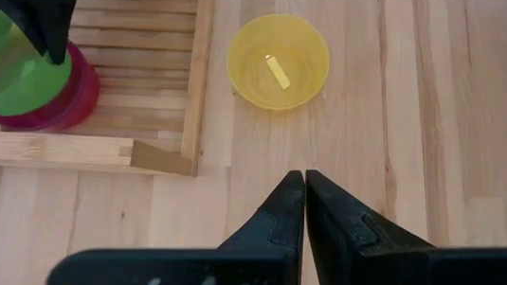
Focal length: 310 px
Compared to 3.2 in, is the yellow bowl at (280,62) wider?
[A] Yes
[B] No
Answer: [A]
Say the depth of the red bowl at (67,101).
[A] 13.3 in
[B] 5.2 in
[C] 21.2 in
[D] 8.3 in
Answer: [A]
